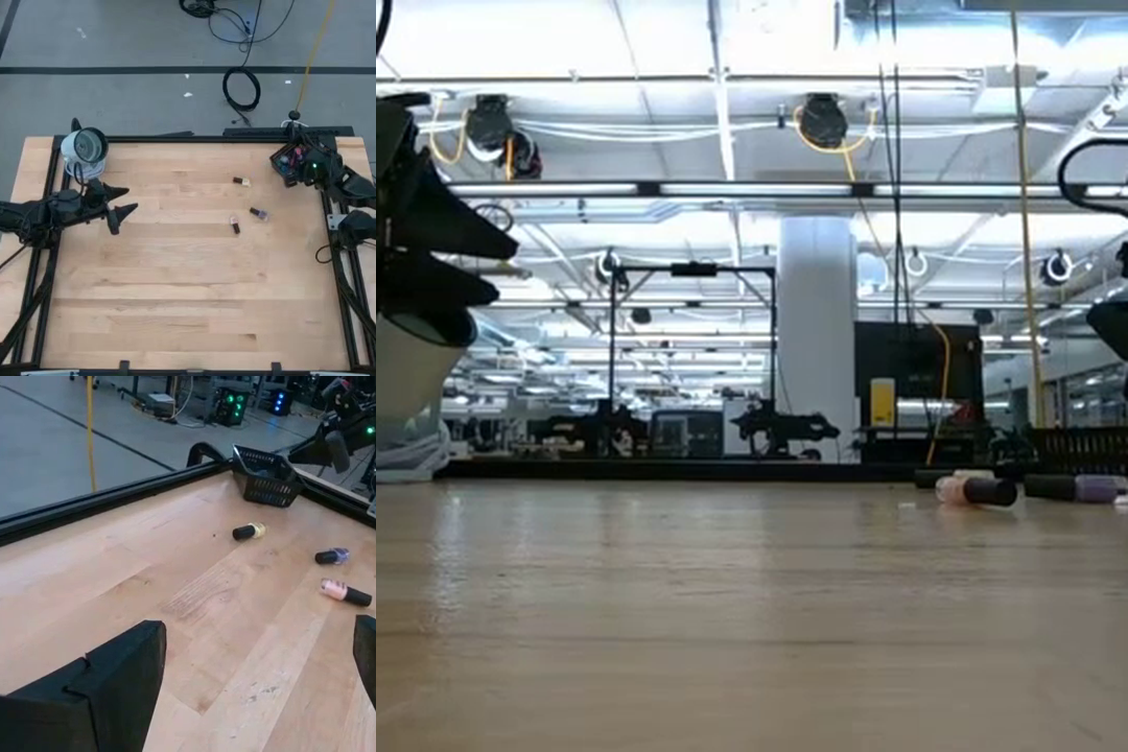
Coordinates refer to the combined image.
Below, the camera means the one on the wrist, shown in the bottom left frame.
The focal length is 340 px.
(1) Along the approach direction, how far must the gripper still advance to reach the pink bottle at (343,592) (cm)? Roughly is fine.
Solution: 27
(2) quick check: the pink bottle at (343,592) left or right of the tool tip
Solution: right
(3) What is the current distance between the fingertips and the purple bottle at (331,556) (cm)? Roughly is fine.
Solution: 39
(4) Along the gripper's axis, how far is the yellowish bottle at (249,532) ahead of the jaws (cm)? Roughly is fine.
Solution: 36
